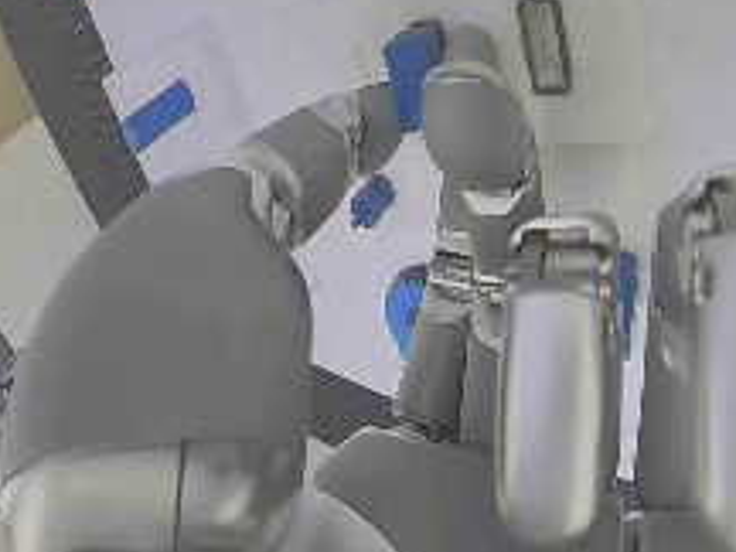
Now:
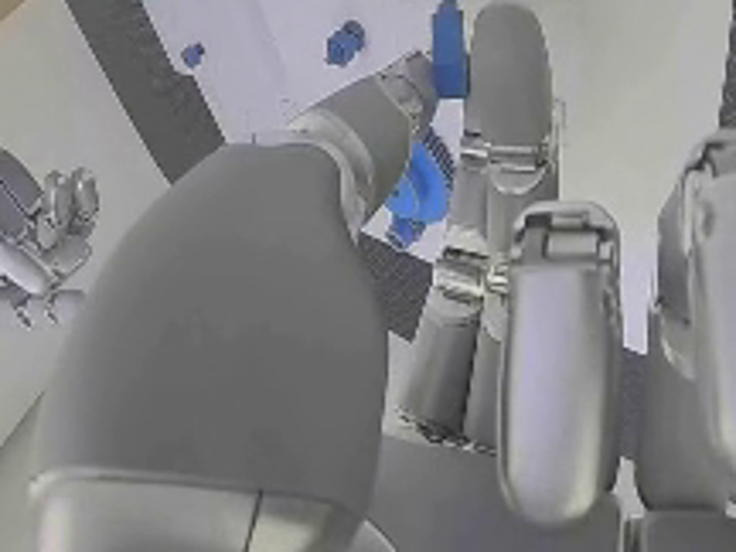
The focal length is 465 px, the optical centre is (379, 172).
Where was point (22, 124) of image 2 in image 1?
[10, 263]
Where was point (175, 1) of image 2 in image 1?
[171, 154]
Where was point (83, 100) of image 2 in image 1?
[73, 241]
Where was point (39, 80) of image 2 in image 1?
[27, 218]
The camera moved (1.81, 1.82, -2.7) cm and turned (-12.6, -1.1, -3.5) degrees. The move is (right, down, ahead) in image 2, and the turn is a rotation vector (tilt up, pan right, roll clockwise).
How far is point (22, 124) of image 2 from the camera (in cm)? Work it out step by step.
Match in image 1: (10, 263)
Lens distortion: too large to triangulate
Depth by eye ~ 106.1 cm
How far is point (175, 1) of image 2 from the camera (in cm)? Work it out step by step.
Match in image 1: (171, 154)
Lens distortion: too large to triangulate
Depth by eye ~ 29.6 cm
